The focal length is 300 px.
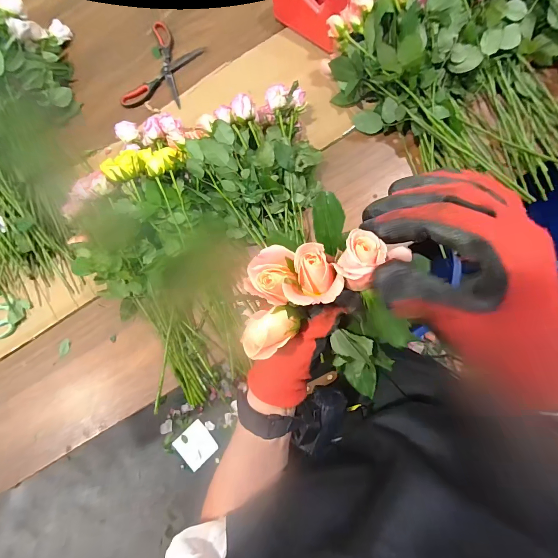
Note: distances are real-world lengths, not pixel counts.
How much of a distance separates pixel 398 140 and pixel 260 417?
638 millimetres

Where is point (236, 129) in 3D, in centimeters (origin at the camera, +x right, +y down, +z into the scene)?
(-8.6, -30.5, 61.4)

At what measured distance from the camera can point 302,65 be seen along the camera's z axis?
0.708 metres

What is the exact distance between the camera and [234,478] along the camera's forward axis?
1.125 feet

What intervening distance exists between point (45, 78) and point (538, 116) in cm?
114.4

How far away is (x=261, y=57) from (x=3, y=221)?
719 millimetres

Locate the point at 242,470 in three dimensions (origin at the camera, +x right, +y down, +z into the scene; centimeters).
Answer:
(-4.2, 22.1, 34.7)

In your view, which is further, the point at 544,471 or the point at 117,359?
the point at 117,359

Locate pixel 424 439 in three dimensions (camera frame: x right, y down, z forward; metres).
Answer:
(0.126, 0.139, 0.261)

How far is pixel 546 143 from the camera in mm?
621

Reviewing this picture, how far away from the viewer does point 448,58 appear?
0.568m

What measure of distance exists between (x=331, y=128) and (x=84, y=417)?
0.835 metres

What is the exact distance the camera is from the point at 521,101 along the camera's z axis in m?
0.618

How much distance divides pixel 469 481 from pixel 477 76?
0.746m

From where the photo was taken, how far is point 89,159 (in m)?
0.743

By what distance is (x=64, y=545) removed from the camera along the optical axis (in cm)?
138.6

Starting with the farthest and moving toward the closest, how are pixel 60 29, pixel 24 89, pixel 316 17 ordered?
pixel 60 29
pixel 24 89
pixel 316 17

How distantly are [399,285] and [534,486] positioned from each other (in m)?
0.182

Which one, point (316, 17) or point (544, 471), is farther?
point (316, 17)

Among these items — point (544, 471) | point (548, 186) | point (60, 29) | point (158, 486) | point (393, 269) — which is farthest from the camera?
point (158, 486)

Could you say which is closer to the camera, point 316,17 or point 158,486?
point 316,17

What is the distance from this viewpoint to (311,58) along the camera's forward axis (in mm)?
702

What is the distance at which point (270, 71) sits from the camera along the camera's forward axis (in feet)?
2.392
